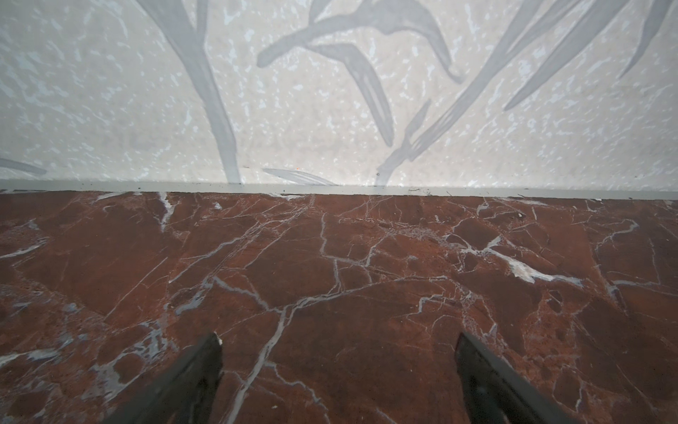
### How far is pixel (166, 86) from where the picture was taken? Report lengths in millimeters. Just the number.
252

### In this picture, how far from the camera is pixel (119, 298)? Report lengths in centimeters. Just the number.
20.0

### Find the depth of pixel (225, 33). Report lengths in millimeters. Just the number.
223

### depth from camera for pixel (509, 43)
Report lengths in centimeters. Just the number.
23.5

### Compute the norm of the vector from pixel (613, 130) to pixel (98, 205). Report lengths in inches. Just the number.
24.6

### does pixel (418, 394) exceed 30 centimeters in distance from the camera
Nope

